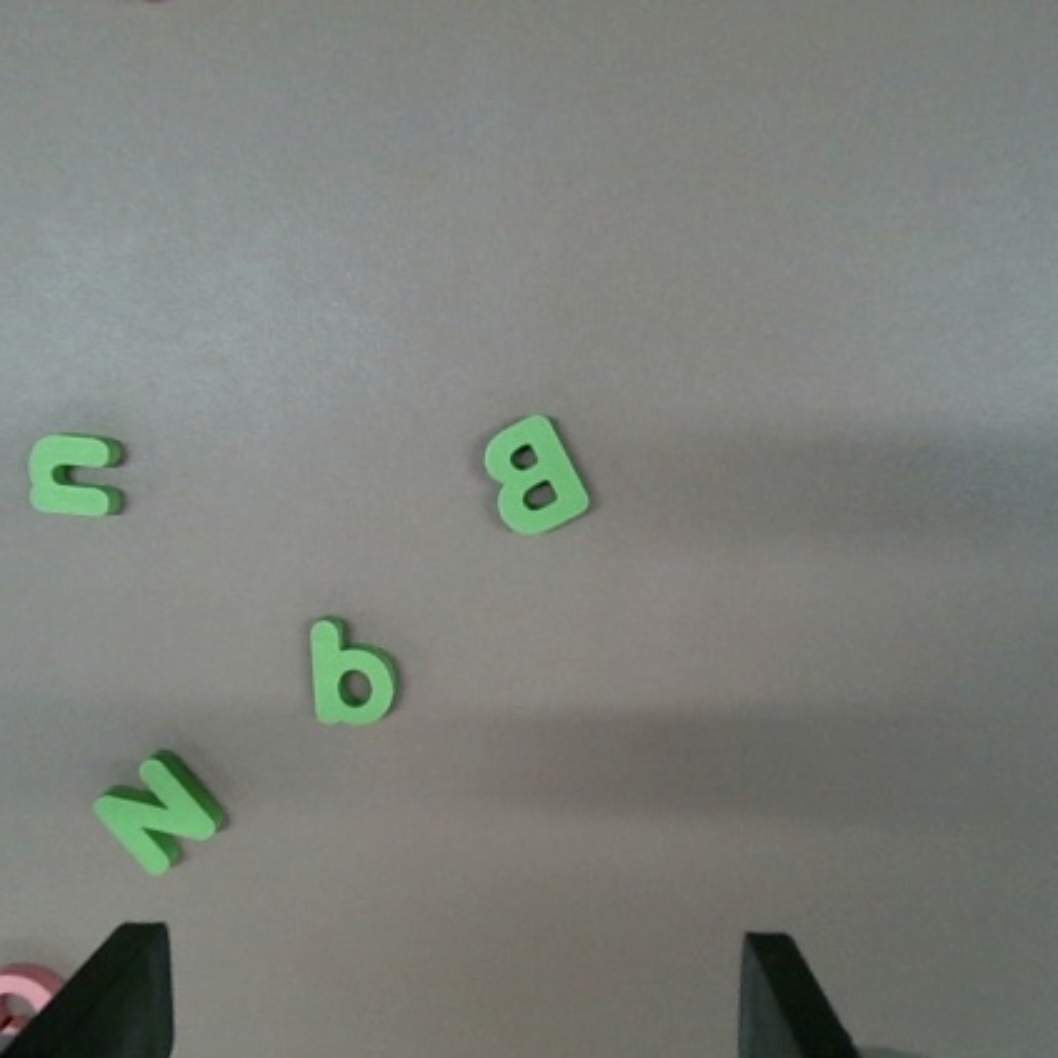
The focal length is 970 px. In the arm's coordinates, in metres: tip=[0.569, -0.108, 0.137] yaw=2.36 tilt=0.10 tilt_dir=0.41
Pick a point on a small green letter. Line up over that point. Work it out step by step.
Small green letter: pixel (529, 463)
Spot straight below the gripper: (502, 726)
Error right in the picture ≈ 0.010 m
Error up in the picture ≈ 0.081 m
Picture right, in the arm's axes = (cos(yaw), sin(yaw)) = (cos(2.36), sin(2.36)) = (-0.710, 0.704)
Picture up, in the arm's axes = (-sin(yaw), cos(yaw)) = (-0.704, -0.710)
Move = error right × picture right + error up × picture up = 0.010 × (-0.710, 0.704) + 0.081 × (-0.704, -0.710) = (-0.064, -0.050) m
New position = tip + move = (0.569, -0.108) + (-0.064, -0.050) = (0.505, -0.158) m
Length of the move = √((-0.064)² + (-0.050)²) = 0.081 m
Lined up before moving (within 0.02 m)? 0.081 ≥ 0.02, so no
